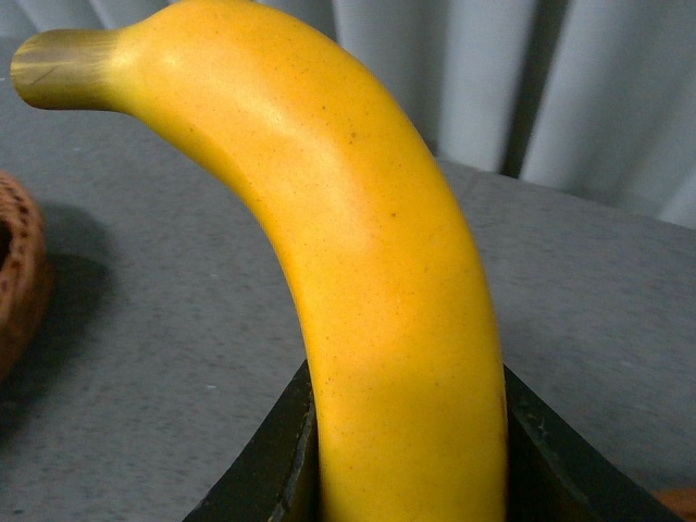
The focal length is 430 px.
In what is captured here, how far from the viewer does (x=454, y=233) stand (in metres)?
0.071

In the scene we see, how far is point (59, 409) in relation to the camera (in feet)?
0.997

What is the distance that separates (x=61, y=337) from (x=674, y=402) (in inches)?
16.97

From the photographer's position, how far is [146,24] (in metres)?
0.083

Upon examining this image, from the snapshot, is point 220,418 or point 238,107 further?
point 220,418

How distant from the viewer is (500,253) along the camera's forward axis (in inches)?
13.36

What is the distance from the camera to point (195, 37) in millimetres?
76

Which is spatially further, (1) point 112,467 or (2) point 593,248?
(2) point 593,248

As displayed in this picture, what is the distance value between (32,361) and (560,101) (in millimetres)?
444

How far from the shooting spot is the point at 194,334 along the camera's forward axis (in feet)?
1.074

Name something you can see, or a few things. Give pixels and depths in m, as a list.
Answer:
- yellow banana (359, 273): 0.067 m

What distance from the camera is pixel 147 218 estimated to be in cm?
40.5

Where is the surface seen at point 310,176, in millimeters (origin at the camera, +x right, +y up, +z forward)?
(-6, 14, 70)

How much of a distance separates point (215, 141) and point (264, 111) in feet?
0.036

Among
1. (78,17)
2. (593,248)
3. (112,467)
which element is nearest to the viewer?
(112,467)

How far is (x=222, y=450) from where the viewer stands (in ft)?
0.904

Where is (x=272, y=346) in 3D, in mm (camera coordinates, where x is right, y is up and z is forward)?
(-55, -58, 314)

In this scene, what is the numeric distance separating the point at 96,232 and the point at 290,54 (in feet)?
1.310
